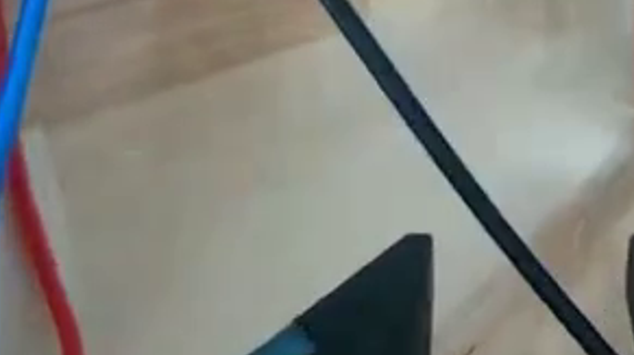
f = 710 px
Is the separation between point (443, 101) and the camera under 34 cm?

Yes.

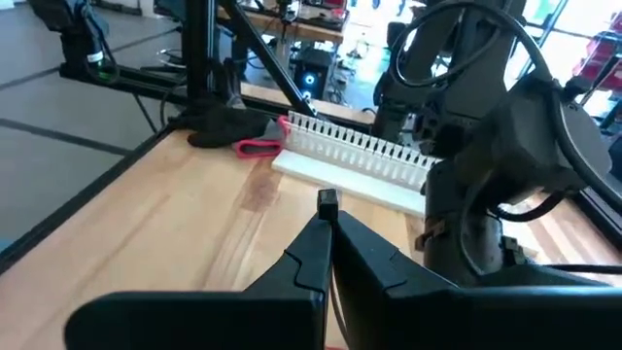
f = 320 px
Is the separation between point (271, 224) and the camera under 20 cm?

No.

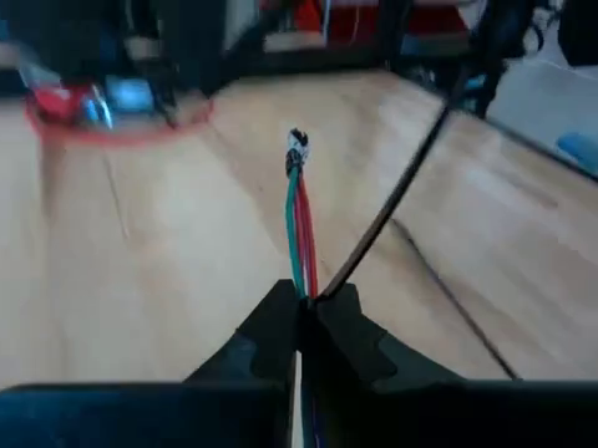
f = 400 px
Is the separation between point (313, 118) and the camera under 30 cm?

No.

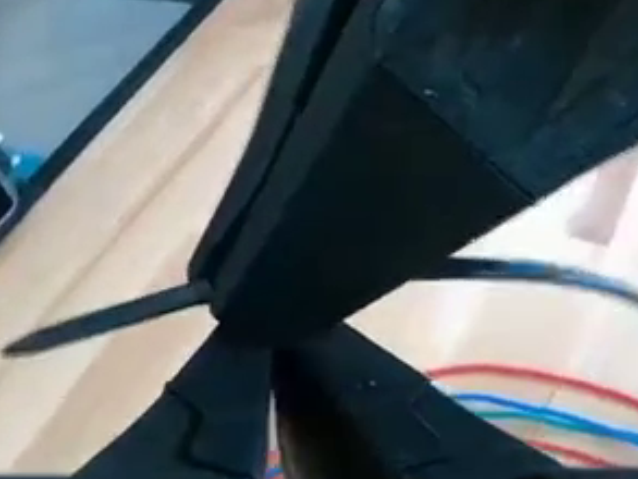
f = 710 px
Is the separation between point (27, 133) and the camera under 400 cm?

Yes.

